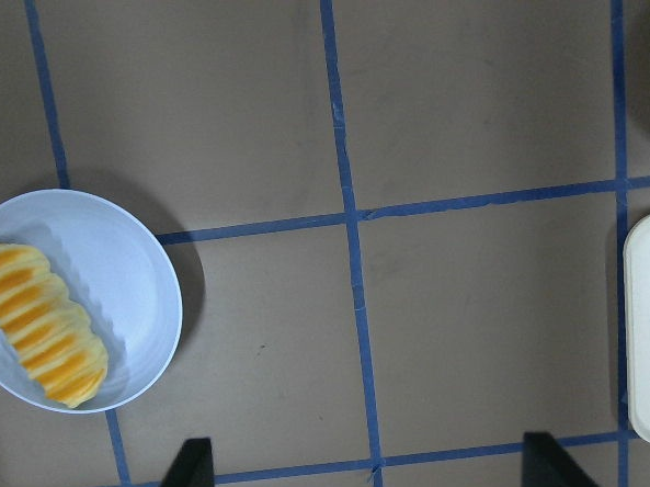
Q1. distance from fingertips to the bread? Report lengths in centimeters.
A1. 36.3

